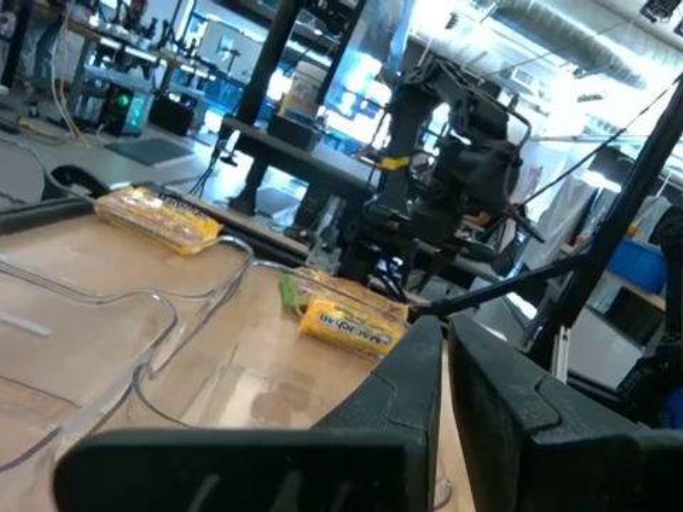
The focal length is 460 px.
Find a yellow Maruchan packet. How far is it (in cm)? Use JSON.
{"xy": [137, 208], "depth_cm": 61.9}
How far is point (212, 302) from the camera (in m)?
0.511
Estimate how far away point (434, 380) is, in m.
0.072
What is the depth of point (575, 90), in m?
4.769
